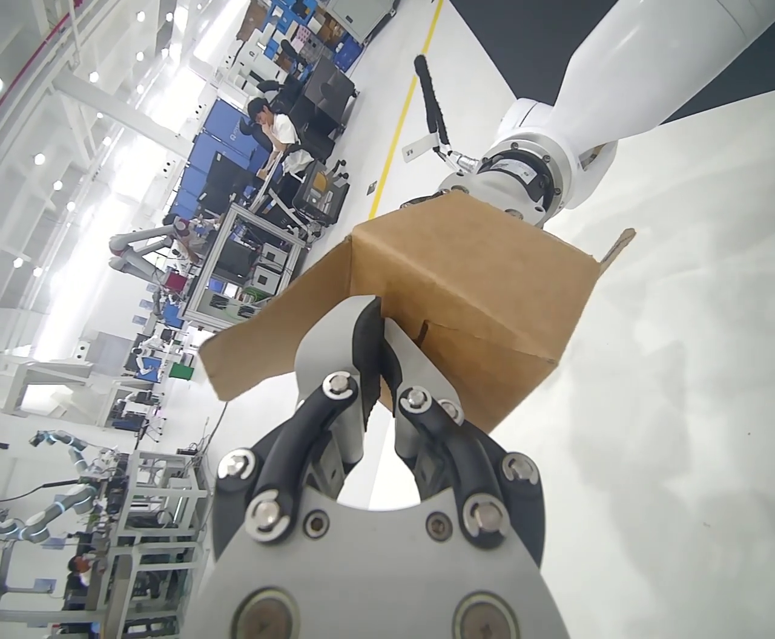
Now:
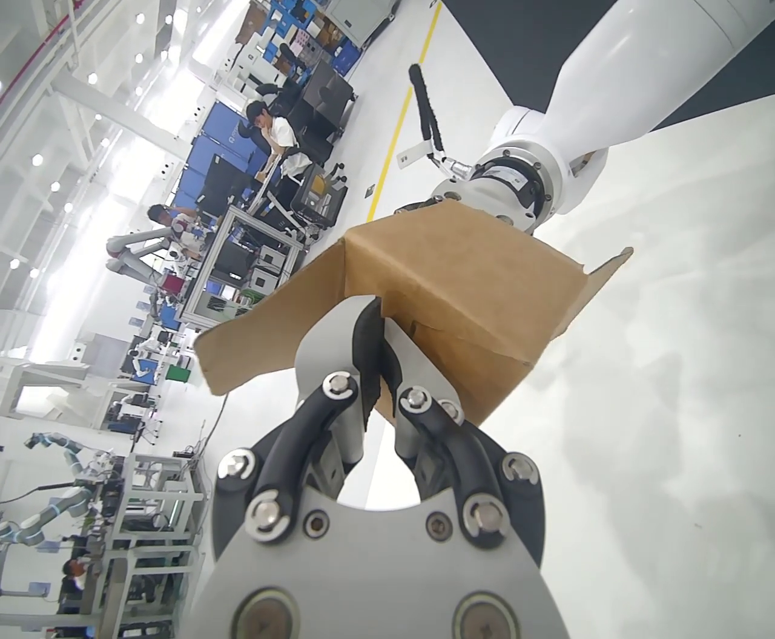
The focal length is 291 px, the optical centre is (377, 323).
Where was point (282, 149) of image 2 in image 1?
[284, 146]
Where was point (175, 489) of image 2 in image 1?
[179, 486]
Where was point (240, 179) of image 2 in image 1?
[242, 176]
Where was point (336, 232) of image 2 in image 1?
[339, 229]
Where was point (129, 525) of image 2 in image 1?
[133, 522]
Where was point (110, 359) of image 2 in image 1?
[114, 357]
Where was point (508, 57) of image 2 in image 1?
[512, 51]
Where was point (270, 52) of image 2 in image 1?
[271, 49]
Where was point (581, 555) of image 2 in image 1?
[587, 554]
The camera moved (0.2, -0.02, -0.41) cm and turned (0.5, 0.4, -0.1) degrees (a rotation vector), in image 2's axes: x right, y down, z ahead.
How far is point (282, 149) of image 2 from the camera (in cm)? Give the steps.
Match in image 1: (284, 146)
Lens distortion: small
With the camera's turn undone = (284, 146) rotated by (-0.5, -0.4, 0.1) degrees = (283, 149)
Shift in x = 283 - 282 = 1 px, too small to triangulate
Depth by eye ≈ 289.0 cm
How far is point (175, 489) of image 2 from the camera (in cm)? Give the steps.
Match in image 1: (179, 486)
Lens distortion: too large to triangulate
Depth by eye ≈ 305.4 cm
